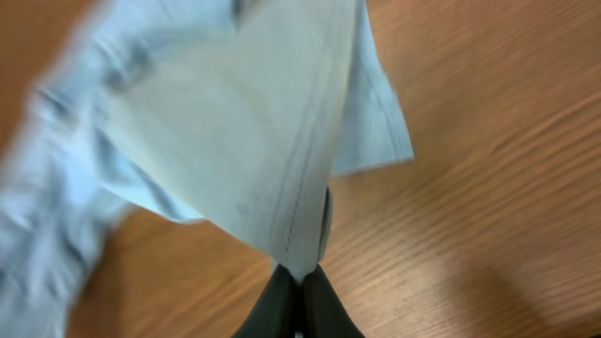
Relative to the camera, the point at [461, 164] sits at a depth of 28.5 centimeters.
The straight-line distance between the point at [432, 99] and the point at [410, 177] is 7.7 centimeters.
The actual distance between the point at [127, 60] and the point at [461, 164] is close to 36.6 centimeters.
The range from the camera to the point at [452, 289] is 30.1 centimeters.
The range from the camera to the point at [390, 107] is 29.0 centimeters.
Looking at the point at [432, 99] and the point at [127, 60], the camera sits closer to the point at [432, 99].
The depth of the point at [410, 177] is 29.5 centimeters.
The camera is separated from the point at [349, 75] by 29.2 centimeters.
